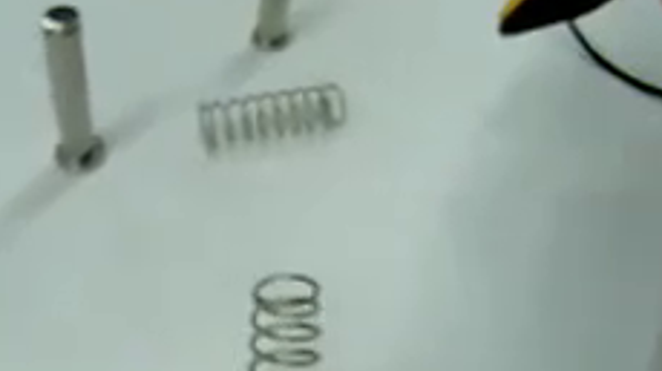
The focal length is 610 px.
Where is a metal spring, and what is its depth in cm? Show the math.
Pixel: (266, 116)
Edges: (199, 129), (344, 106)
Size in pixels = √((344 − 199)² + (129 − 106)²) = 147 px
Real size ≈ 5.7 cm
Distance from the camera = focal length × real size / size in pixels = 610 × 5.7 / 147 = 23.7 cm
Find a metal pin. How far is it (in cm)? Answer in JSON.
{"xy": [79, 145], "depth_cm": 19.5}
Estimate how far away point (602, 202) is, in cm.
21.7
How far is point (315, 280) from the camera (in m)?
0.182
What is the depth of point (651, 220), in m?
0.214
